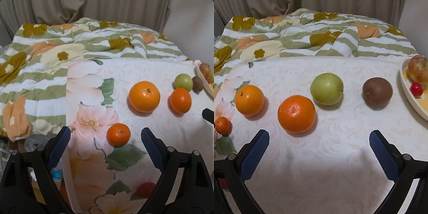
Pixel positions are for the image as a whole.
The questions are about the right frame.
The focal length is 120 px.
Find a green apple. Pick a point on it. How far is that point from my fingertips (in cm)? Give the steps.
Where the fingertips would meet: pixel (319, 130), depth ≈ 12.9 cm
Green apple: pixel (326, 89), depth ≈ 17.8 cm
Forward = object depth - fingertip depth = 17.8 - 12.9 = 4.9 cm
Right of the fingertips ≈ 1.1 cm
Down from the fingertips ≈ -5.0 cm
Total distance = √(forward² + right² + down²) = √(4.9² + 1.1² + (-5.0)²) = 7.1 cm
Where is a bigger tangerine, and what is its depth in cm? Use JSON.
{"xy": [296, 114], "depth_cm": 15.9}
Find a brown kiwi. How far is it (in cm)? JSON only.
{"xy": [377, 93], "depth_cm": 18.0}
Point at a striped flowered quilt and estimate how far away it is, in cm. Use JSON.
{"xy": [299, 37], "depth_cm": 66.1}
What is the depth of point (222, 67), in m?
0.609
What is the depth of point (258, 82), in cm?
25.1
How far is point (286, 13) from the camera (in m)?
1.017
